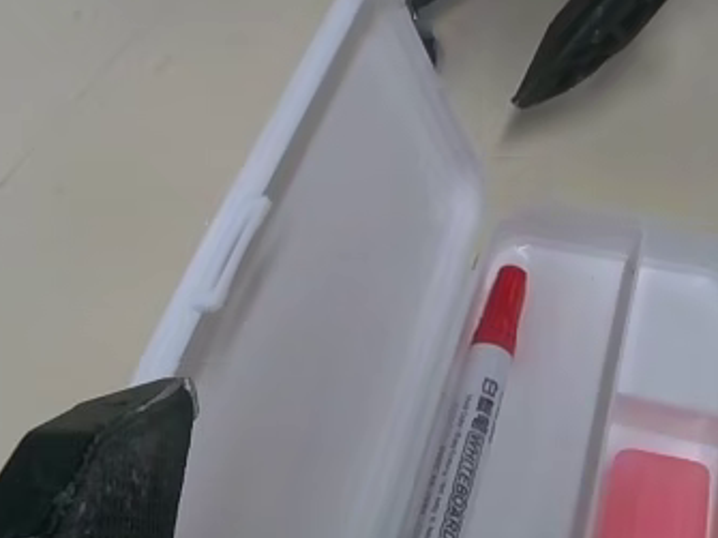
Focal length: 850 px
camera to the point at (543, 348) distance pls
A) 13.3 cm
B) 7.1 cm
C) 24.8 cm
C
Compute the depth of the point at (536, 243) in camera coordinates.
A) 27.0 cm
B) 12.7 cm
A
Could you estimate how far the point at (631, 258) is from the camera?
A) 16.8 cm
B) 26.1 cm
B
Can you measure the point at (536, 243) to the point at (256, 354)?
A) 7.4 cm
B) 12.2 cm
B
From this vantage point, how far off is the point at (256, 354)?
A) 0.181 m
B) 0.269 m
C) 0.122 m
A
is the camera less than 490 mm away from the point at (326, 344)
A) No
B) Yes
B
